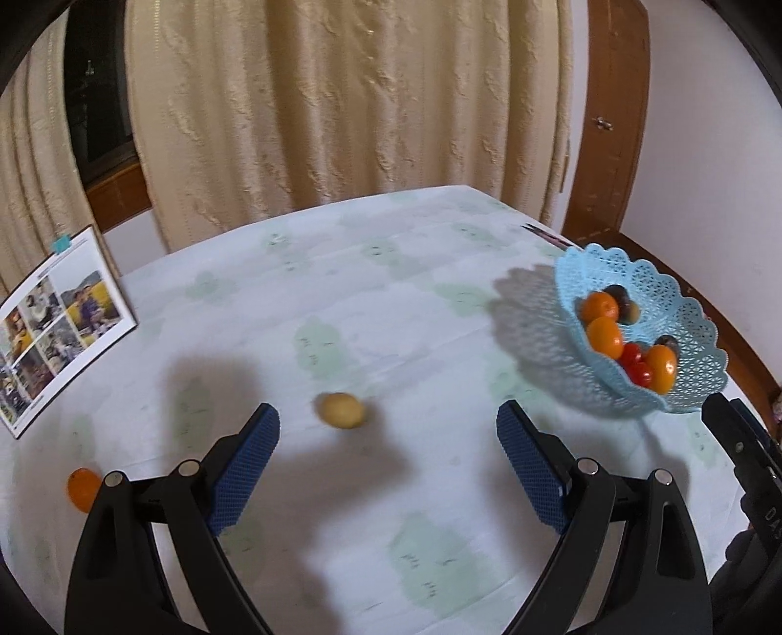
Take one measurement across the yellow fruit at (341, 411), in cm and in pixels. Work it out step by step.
Physical size ≈ 2.3 cm
Edge pixels: (341, 392), (341, 428)
Size in the image = 428 - 392 = 36 px
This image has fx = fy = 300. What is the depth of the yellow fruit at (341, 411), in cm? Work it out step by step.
Distance from the camera = focal length * physical size / size in the image = 300 * 2.3 / 36 = 19.2 cm
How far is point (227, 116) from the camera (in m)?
0.380
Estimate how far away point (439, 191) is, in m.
0.499
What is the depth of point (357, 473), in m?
0.170
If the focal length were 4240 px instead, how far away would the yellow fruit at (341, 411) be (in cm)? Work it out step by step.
Distance from the camera = focal length * physical size / size in the image = 4240 * 2.3 / 36 = 270.9 cm
